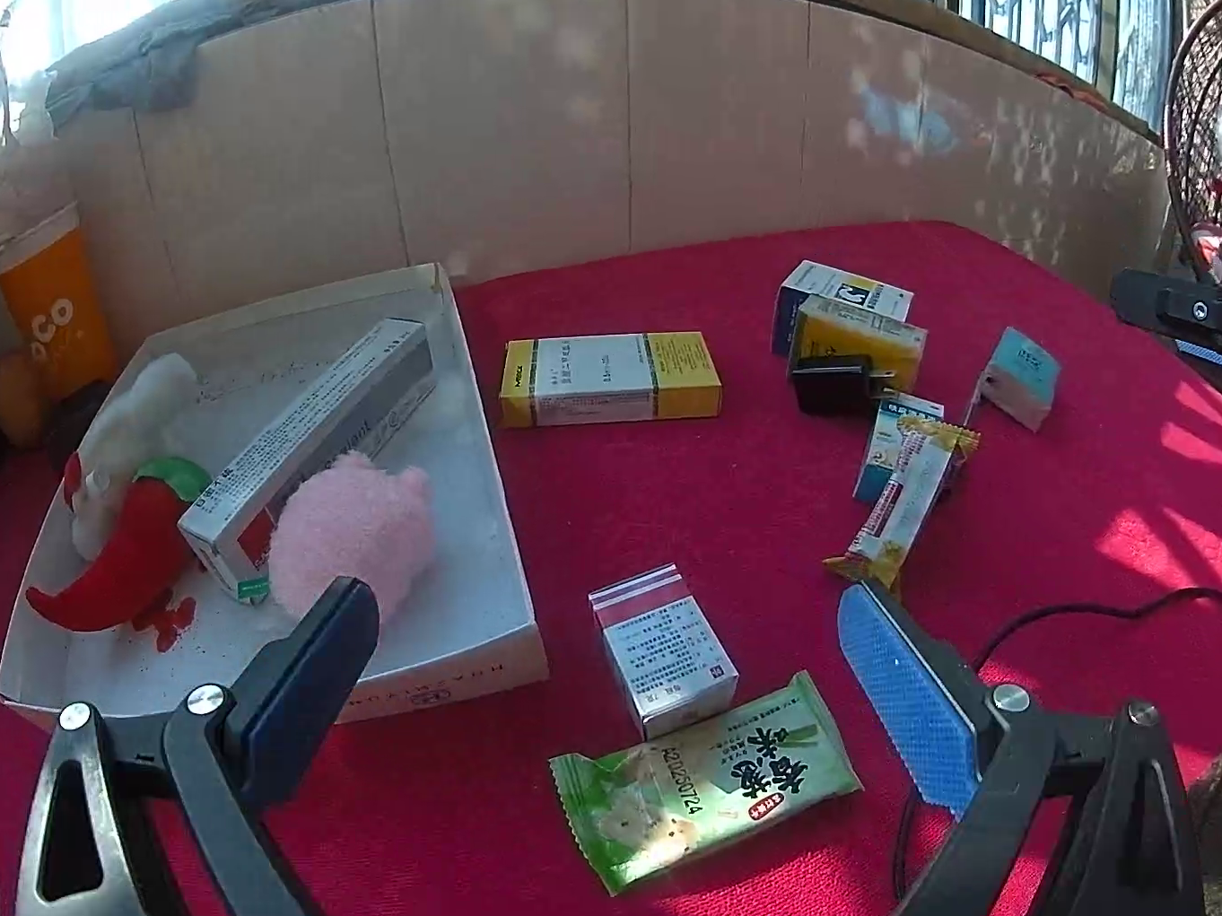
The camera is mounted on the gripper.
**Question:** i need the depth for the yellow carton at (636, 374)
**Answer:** 29.2 centimeters

